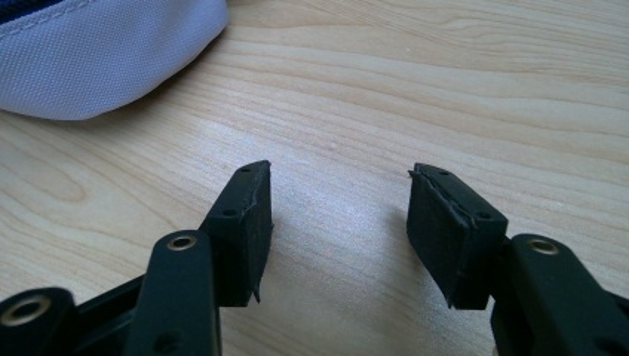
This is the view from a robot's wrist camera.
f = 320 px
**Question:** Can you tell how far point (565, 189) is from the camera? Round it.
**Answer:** That's 5 in.

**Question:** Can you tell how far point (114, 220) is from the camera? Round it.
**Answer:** That's 4 in.

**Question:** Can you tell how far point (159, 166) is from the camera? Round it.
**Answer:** That's 5 in.

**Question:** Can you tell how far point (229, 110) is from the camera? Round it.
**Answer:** That's 5 in.

